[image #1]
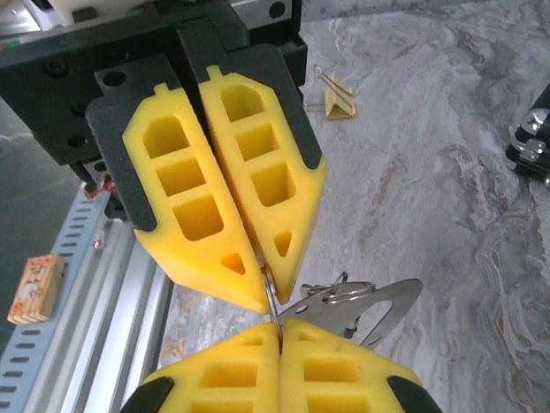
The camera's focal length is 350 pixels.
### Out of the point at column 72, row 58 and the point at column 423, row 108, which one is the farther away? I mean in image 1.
point at column 423, row 108

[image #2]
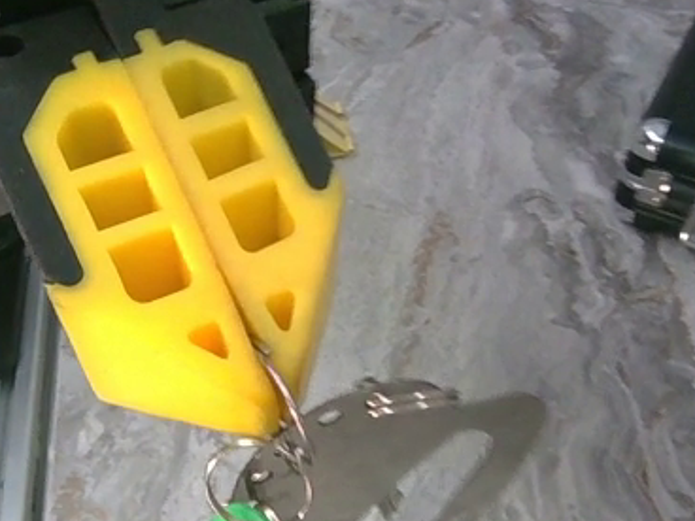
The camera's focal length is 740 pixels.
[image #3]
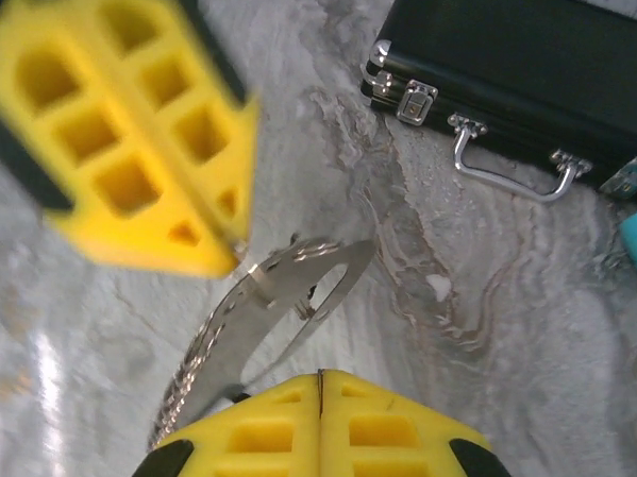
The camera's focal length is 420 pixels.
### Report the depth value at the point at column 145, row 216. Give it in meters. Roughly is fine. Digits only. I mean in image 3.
0.08

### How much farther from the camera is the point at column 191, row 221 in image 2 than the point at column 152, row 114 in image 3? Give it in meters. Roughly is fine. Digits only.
0.03

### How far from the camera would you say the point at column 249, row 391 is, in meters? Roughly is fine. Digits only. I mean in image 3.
0.25

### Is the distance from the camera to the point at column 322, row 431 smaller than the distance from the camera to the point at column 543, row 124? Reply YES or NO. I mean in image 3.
YES

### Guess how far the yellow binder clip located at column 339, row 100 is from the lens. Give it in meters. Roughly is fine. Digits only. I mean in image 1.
0.40

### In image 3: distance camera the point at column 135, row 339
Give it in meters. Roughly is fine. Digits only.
0.26

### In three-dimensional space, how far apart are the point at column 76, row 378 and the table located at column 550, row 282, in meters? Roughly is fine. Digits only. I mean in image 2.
0.25

